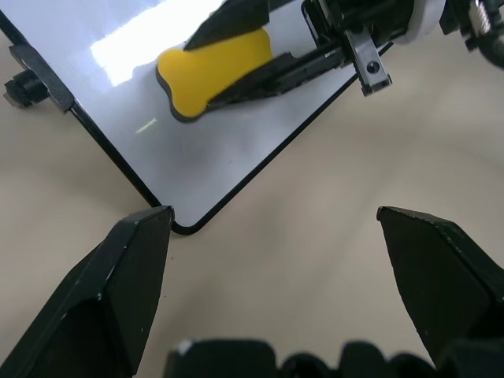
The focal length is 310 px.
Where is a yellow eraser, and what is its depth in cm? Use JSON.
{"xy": [193, 76], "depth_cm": 16.7}
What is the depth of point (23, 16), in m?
0.133
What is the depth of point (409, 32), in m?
0.158
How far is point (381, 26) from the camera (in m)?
0.153
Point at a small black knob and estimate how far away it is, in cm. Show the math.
Position in the image: (27, 90)
Endpoints: (10, 98), (41, 81)
Span in pixels = √((41 − 10)² + (98 − 81)²) = 35 px
True span ≈ 1.4 cm
Distance from the camera = focal length × true span / span in pixels = 310 × 1.4 / 35 = 12.4 cm
